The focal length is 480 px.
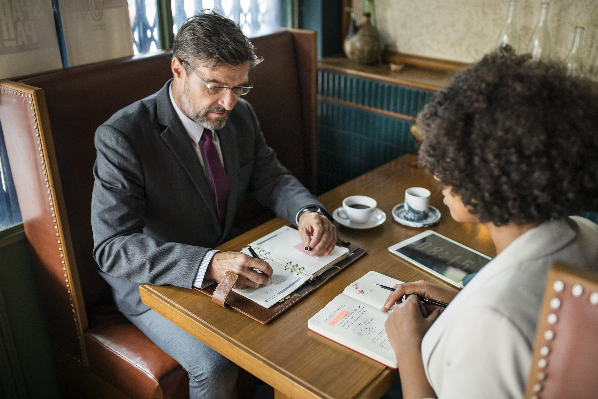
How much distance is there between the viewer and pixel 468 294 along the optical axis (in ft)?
2.86

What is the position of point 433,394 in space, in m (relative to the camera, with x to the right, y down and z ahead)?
(0.27, 0.40, 0.98)

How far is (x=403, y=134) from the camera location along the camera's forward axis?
2555 mm

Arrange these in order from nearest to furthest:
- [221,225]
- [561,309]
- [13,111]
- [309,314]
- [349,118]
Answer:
[561,309] < [309,314] < [13,111] < [221,225] < [349,118]

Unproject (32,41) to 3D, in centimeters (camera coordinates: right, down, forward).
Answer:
(-93, -55, 167)

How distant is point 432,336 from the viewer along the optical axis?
941 millimetres

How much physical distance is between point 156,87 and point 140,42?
0.33m

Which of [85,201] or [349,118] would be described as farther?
[349,118]

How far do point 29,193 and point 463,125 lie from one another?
140 cm

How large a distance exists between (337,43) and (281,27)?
388mm

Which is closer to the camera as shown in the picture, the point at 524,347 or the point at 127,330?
the point at 524,347

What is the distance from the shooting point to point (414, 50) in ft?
8.95

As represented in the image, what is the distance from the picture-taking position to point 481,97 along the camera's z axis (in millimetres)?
829

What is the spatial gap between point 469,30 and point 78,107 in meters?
1.93

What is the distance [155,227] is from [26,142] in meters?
0.47

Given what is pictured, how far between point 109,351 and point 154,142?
732 mm

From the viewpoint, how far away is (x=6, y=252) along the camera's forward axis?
169cm

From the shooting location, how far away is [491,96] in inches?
32.9

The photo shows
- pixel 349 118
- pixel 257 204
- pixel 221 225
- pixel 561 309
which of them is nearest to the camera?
pixel 561 309

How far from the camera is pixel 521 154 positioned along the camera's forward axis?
0.80 meters

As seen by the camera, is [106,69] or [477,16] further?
[477,16]

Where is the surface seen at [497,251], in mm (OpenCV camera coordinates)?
(450, 117, 1088)

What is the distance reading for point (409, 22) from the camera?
106 inches
